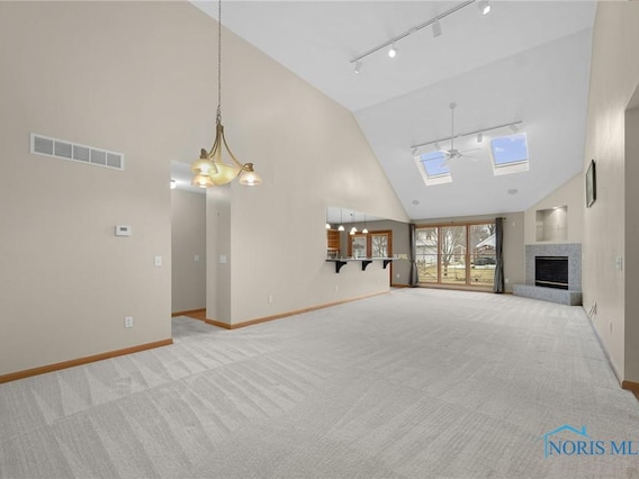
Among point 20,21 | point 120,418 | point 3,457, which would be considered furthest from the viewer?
point 20,21

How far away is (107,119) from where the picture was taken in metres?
3.57

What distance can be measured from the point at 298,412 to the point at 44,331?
285 centimetres

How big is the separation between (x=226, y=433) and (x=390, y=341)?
2826 mm

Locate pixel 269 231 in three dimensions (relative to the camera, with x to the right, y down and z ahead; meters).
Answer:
(-0.93, -0.16, 5.57)

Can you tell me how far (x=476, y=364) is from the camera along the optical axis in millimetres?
3516

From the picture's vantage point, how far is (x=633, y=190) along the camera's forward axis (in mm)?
2877

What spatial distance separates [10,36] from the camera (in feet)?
9.54

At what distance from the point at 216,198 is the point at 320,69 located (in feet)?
11.0

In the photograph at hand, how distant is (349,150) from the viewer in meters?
7.91

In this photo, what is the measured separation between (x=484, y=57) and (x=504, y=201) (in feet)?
16.1

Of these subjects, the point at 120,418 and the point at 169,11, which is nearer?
the point at 120,418

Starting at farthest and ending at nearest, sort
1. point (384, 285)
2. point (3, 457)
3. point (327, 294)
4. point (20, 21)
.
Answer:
point (384, 285) → point (327, 294) → point (20, 21) → point (3, 457)

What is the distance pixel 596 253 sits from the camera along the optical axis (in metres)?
4.76

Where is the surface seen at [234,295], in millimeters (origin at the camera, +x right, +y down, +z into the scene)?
(-1405, 912, 4951)

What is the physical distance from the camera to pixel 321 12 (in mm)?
4619

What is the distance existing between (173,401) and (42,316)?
6.10 ft

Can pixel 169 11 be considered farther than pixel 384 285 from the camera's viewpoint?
No

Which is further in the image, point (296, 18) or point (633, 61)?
point (296, 18)

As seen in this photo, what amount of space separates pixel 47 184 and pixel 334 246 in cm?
1037

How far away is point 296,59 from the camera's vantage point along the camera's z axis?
5721mm

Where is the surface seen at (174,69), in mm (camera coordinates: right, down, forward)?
(-2058, -2419, 4230)

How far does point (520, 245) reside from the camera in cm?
958
